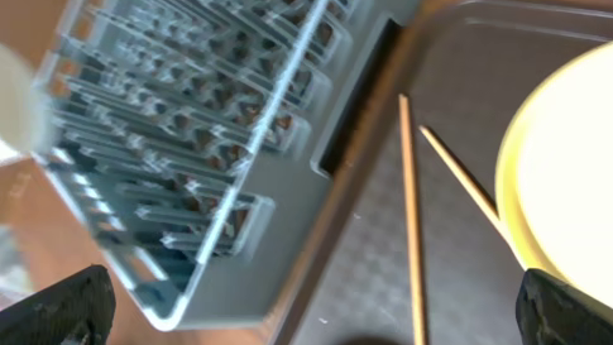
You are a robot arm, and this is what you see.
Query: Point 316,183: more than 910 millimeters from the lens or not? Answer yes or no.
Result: No
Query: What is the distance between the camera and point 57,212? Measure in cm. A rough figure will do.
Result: 72 centimeters
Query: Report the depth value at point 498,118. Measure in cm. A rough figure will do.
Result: 30 centimeters
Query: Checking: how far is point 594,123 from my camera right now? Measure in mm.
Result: 259 millimeters
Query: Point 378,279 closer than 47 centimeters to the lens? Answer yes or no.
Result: Yes
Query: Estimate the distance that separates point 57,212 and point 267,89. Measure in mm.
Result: 513 millimeters
